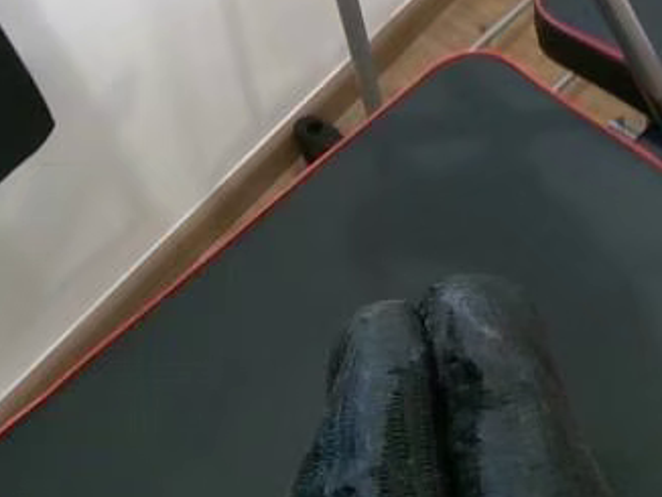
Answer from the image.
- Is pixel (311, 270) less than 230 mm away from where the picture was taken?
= No
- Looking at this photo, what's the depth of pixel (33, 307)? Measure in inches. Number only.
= 35.9
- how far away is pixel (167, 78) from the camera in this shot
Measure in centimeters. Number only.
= 86.8
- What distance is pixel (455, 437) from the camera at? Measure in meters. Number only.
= 0.074
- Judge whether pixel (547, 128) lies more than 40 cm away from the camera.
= Yes
